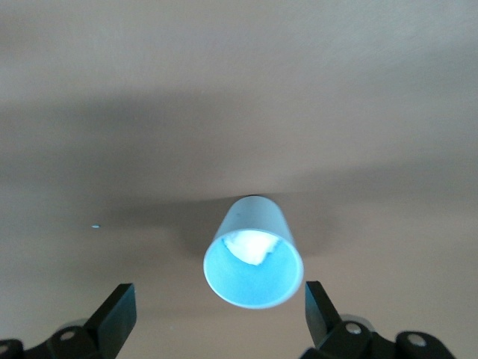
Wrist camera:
The pale cup located at x=254, y=258 is on the left or the right of the end effector?
right
How far should I advance the hand so its fingertips are level with the pale cup located at x=254, y=258? Roughly is fine.
approx. 5 inches
